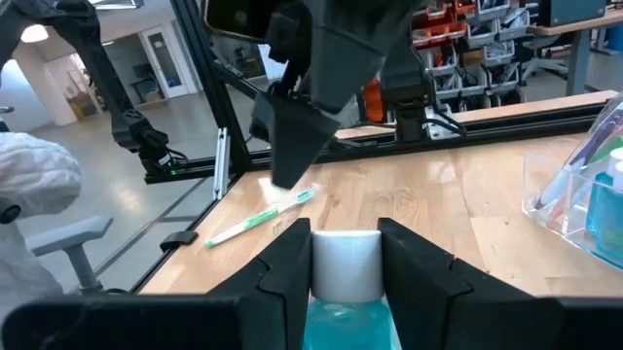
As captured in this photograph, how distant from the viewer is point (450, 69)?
1.931 meters

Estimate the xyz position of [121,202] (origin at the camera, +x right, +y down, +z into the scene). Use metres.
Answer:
(-1.762, 0.246, 2.875)

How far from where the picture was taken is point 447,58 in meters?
1.944

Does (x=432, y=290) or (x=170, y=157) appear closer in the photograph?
(x=432, y=290)

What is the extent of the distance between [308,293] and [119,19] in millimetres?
5849

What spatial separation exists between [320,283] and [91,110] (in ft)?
19.437

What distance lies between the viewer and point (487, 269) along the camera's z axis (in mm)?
314

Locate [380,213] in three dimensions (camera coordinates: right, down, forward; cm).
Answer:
(9.5, 5.3, 44.3)

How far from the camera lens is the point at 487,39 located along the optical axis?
179.7 centimetres

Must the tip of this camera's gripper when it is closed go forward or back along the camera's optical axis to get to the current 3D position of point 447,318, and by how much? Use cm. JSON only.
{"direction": "back", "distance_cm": 4.9}

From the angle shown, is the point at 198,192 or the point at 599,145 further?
the point at 198,192

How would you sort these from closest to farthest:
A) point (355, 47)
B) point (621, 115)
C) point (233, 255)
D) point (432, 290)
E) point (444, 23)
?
point (432, 290), point (355, 47), point (621, 115), point (233, 255), point (444, 23)

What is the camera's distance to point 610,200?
264 millimetres

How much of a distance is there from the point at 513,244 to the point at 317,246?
12.69 inches

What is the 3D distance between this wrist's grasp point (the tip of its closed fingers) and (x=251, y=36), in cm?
14.9

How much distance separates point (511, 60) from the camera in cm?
187.2

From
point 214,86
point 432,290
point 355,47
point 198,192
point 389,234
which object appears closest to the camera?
point 432,290

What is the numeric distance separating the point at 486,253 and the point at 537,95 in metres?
2.992

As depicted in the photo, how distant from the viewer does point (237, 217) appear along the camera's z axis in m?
0.533

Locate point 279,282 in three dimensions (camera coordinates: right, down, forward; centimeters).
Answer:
(-0.6, 2.1, 6.2)

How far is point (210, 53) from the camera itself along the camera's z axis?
0.587 metres

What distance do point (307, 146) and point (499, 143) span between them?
47.8cm

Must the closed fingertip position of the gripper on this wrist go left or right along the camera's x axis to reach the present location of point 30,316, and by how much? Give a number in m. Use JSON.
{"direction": "left", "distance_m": 0.042}

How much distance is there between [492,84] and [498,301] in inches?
89.39

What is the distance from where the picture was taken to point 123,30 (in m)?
4.675

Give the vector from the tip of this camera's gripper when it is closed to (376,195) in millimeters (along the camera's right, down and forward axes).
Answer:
(88, 12, 378)
